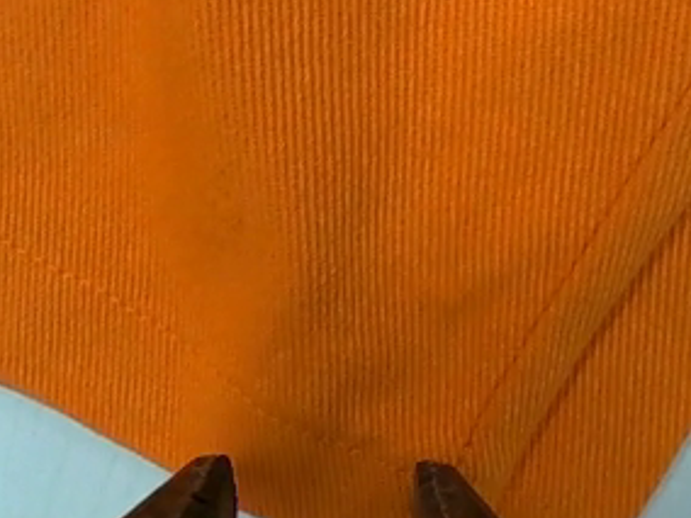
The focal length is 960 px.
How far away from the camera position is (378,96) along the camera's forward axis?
0.145 meters

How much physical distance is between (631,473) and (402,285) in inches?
1.97

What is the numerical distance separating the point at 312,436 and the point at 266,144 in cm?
5.2

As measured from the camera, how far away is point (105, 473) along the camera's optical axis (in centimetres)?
17.8

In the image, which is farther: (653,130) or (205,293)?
(205,293)

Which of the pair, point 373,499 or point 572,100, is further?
point 373,499

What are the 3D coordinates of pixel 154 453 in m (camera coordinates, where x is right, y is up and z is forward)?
(-0.035, -0.036, 0.173)

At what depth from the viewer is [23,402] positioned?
0.578 ft

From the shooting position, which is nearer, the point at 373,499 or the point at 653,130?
the point at 653,130

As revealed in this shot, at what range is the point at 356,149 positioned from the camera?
14.7 centimetres

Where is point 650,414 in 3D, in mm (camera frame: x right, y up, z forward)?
(50, -25, 153)

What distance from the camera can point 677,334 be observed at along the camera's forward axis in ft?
0.489

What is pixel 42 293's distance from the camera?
0.546ft

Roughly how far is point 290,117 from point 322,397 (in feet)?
0.157

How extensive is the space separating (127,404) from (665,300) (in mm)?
94

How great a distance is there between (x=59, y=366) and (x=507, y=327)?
0.079 meters

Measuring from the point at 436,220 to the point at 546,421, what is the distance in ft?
0.128

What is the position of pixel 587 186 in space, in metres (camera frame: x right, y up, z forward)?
(0.036, 0.011, 0.143)

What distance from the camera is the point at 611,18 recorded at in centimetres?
13.6

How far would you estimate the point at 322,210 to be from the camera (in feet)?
0.494

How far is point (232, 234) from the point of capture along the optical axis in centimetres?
15.6
